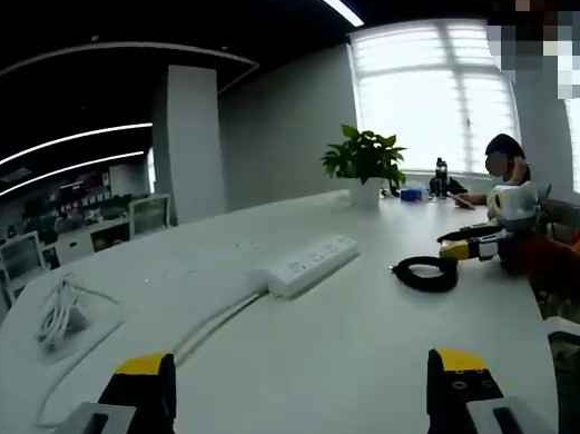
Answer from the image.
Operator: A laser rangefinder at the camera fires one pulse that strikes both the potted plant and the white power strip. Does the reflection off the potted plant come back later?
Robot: yes
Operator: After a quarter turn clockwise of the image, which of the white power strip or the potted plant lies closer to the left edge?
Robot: the white power strip
